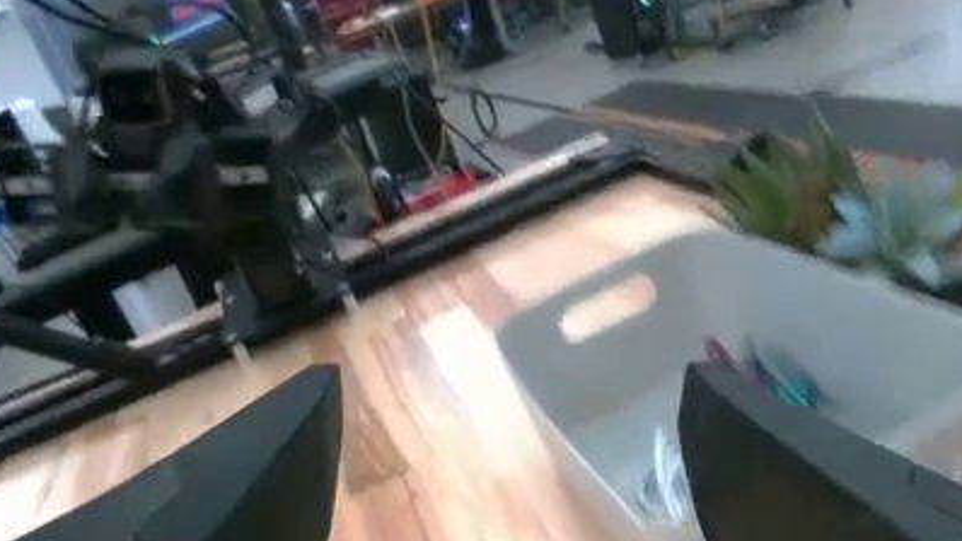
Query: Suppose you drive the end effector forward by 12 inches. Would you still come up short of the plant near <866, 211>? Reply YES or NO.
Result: NO
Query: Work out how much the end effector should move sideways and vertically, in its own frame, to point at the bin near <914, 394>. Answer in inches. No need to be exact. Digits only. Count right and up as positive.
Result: (7, -4)
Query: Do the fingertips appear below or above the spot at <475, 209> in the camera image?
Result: below
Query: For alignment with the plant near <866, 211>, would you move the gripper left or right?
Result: right
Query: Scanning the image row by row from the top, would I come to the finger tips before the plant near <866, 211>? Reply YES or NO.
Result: NO
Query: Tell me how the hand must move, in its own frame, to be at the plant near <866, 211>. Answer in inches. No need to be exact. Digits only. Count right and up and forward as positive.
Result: (7, -2, 10)
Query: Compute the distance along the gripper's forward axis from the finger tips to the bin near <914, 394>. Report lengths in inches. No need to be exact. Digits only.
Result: 7
